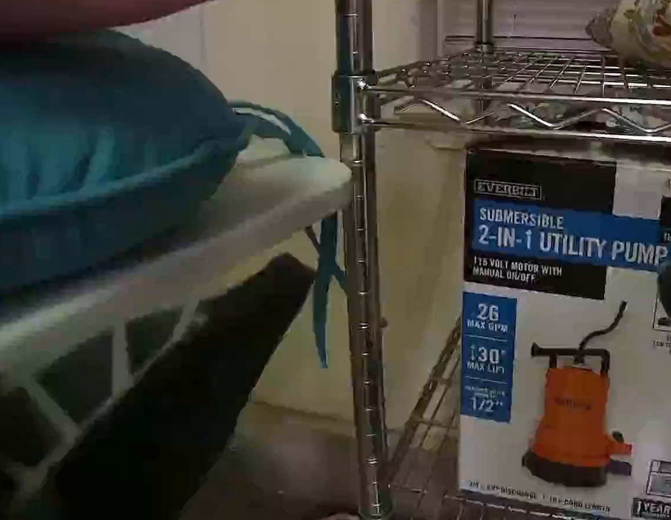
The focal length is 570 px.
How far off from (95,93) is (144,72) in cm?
3.1

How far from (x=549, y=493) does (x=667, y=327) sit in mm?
196

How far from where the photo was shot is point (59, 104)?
20.3cm

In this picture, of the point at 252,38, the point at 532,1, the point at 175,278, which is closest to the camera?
the point at 175,278

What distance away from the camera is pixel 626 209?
371mm

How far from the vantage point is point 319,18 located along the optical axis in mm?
900

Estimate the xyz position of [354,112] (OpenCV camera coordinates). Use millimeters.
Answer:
(9, -98, 387)

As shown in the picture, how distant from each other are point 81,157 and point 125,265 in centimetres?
5.8

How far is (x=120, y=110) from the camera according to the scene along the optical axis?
219 mm

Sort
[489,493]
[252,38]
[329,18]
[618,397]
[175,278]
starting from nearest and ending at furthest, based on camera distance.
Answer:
[175,278] → [618,397] → [489,493] → [329,18] → [252,38]

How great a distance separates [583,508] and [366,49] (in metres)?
0.430

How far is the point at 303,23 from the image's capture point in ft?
3.010

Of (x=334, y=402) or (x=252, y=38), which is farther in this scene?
(x=334, y=402)

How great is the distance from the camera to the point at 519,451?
0.497m

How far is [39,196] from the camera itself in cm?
19.4

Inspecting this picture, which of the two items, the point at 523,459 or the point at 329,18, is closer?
the point at 523,459

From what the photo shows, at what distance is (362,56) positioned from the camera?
37.8cm

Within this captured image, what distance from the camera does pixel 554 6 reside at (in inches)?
31.40

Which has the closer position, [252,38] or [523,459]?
[523,459]

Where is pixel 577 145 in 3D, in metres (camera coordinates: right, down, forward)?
(0.171, -0.077, 0.382)

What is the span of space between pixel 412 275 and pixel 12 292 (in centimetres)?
82.5

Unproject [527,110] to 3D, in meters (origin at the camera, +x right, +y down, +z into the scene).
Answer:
(0.119, -0.092, 0.342)

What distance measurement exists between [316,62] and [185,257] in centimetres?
73.9
